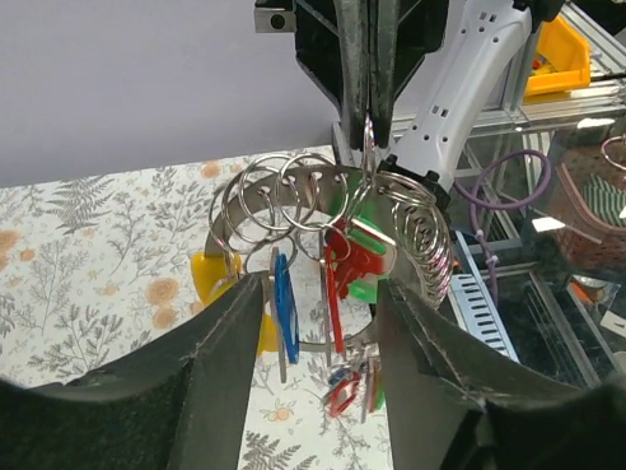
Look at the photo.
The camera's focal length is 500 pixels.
Input: Taking pixel <323, 192> as the reference, how far behind it is pixel <126, 184> in depth?
Output: 60.0 cm
Input: Measure how much further back pixel <160, 45> is relative to pixel <429, 373>.
Output: 60.6 cm
Input: In terms of depth, which comes first from the camera: pixel <545, 168> or pixel <565, 59>?
Output: pixel <545, 168>
Input: Give the 3D distance separating pixel <160, 45> and pixel <545, 168>.
Output: 56.6 cm
Input: Guess how far pixel <70, 327> is from the lens.
Output: 58.2 cm
